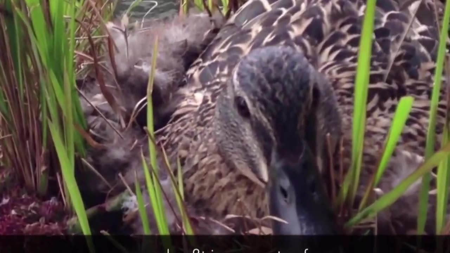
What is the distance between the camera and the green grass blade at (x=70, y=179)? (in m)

The camera is 0.387m from the green grass blade at (x=70, y=179).

